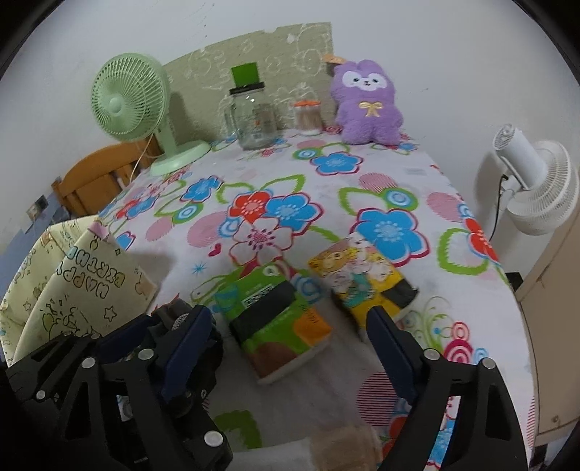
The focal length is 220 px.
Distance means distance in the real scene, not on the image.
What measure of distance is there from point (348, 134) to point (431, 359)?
0.404 metres

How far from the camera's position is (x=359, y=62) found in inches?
13.95

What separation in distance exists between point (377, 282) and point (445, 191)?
21.2 centimetres

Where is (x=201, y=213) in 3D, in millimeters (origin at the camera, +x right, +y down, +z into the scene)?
(-116, -47, 283)

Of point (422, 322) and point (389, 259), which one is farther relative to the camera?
point (389, 259)

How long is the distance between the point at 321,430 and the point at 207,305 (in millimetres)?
133

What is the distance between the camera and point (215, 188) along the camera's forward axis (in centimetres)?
32.8

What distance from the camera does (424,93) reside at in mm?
373

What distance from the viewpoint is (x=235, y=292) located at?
14.9 centimetres

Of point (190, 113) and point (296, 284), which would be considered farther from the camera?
point (190, 113)

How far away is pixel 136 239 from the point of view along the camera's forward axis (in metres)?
0.273

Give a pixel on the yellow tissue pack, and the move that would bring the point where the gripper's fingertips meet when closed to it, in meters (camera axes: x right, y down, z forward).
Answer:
(363, 283), offset (0.048, -0.014, 0.010)

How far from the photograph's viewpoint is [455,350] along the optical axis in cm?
11.2

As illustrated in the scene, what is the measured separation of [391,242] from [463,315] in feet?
0.314

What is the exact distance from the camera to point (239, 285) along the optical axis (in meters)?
0.153

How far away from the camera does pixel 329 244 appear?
206 millimetres

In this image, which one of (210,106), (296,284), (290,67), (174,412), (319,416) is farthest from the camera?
(210,106)

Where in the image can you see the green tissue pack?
(276, 322)

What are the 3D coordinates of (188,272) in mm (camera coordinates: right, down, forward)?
(-100, 24, 208)
